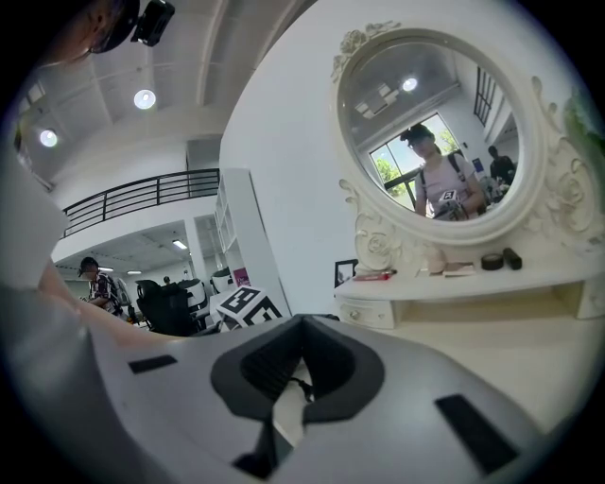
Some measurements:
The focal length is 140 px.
Nearer to camera: the spot at pixel x=331, y=216, or the spot at pixel x=276, y=248? Answer in a sentence. Answer: From the camera's viewpoint, the closer of the spot at pixel x=331, y=216 and the spot at pixel x=276, y=248 is the spot at pixel x=331, y=216.
Nearer to camera: the spot at pixel x=218, y=175, or the spot at pixel x=250, y=302? Answer in a sentence. Answer: From the camera's viewpoint, the closer of the spot at pixel x=218, y=175 and the spot at pixel x=250, y=302 is the spot at pixel x=250, y=302.
Nearer to camera: the spot at pixel x=258, y=157, or the spot at pixel x=356, y=285? Answer in a sentence. Answer: From the camera's viewpoint, the closer of the spot at pixel x=258, y=157 and the spot at pixel x=356, y=285 is the spot at pixel x=356, y=285.
What's the depth to the spot at pixel x=361, y=250 (cm)? Answer in a sentence. Answer: The spot at pixel x=361, y=250 appears at a camera distance of 43.6 cm.
Calculate the distance from the spot at pixel x=218, y=175 to the spot at pixel x=356, y=285. Answer in cm. Answer in a sentence. Answer: The distance from the spot at pixel x=218, y=175 to the spot at pixel x=356, y=285 is 391.1 cm.
